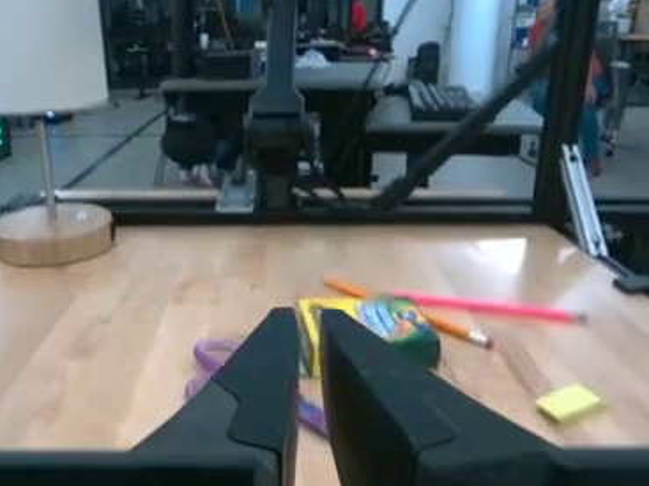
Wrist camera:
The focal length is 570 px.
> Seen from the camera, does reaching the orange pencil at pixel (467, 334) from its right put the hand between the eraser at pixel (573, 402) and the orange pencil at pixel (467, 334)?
yes
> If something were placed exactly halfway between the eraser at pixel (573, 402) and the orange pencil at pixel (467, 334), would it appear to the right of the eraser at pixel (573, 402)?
no
